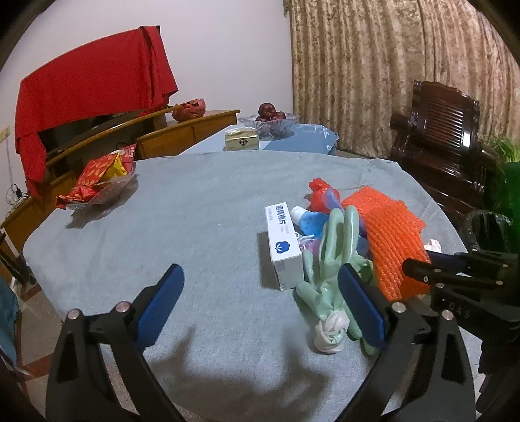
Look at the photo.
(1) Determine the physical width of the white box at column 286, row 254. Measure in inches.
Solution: 1.2
